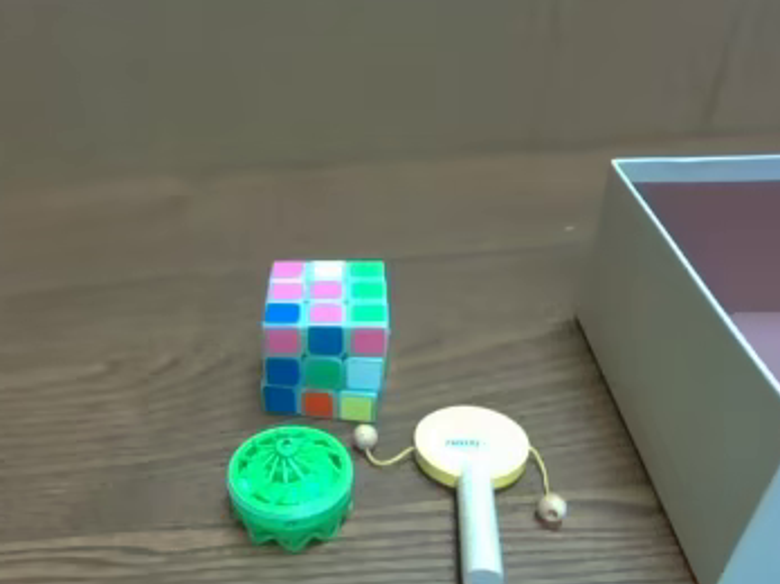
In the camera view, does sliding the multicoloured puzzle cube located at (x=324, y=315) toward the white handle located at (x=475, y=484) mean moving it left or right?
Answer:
right
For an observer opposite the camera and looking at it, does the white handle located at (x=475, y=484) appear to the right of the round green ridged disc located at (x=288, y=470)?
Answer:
no
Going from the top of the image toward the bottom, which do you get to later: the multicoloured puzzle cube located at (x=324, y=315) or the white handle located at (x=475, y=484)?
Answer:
the white handle
